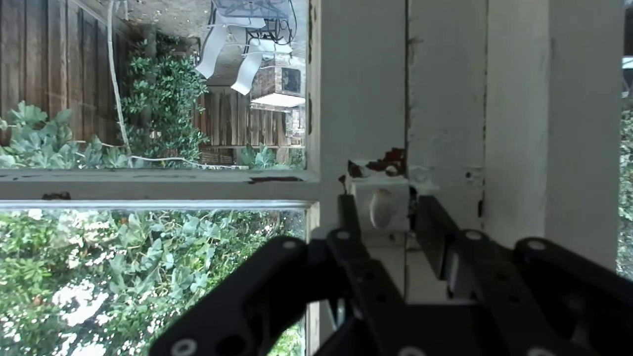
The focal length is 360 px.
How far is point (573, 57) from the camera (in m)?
0.154
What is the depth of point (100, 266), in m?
3.033
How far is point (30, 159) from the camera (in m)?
2.538
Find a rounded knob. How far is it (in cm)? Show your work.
Pixel: (380, 205)
Edges: (383, 189), (383, 228)
Size in the image = 228 - 189 = 39 px
Actual size ≈ 2.0 cm
Depth = focal length × actual size / size in the image = 360 × 2.0 / 39 = 18.5 cm
